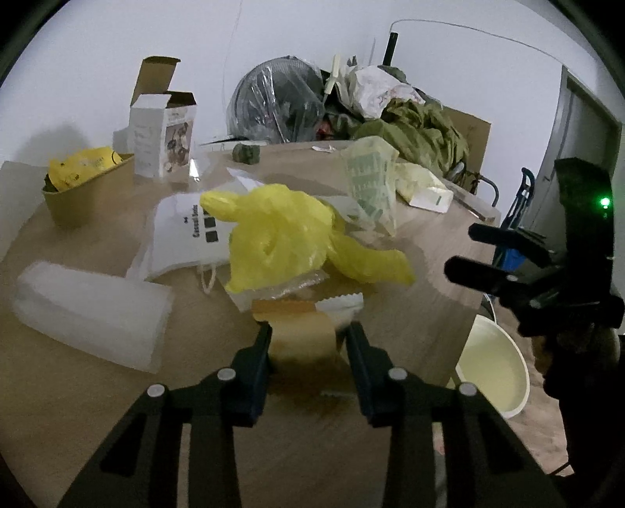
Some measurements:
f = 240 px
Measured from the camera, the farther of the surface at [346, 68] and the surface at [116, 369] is the surface at [346, 68].
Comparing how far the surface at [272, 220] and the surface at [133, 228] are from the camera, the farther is the surface at [133, 228].
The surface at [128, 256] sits 7.7 inches from the camera.
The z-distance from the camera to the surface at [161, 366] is 5.1 inches.
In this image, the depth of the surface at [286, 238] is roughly 5.9 inches.
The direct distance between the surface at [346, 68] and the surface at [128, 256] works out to 44.3 inches.
